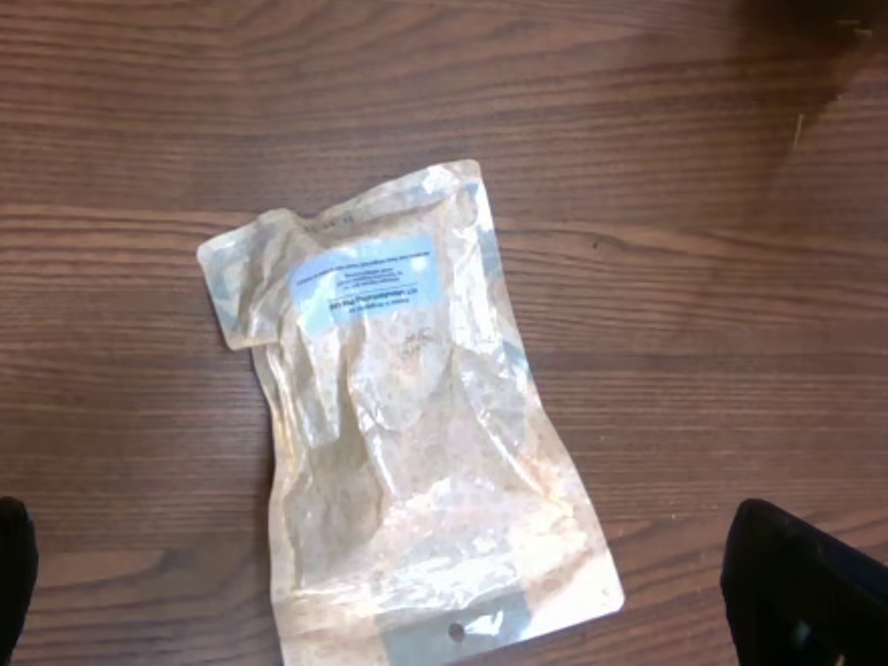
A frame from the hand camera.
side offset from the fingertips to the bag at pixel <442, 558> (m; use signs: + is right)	0.034
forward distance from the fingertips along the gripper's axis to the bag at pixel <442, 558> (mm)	146
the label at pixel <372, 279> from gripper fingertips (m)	0.216
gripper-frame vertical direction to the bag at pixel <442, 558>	down
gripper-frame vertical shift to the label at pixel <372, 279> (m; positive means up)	-0.052
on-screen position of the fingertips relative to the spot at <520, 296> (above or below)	below
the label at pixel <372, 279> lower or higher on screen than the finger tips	higher
